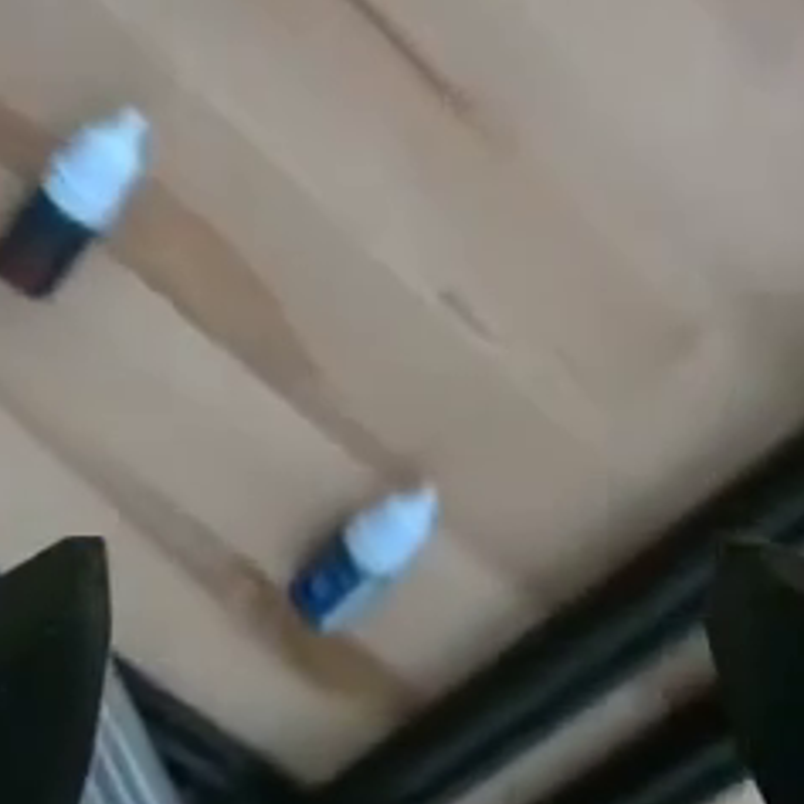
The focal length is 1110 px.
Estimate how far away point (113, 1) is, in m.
0.24
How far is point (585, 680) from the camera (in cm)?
30.6
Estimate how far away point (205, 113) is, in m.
0.25
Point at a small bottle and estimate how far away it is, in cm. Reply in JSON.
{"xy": [89, 178], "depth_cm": 24.1}
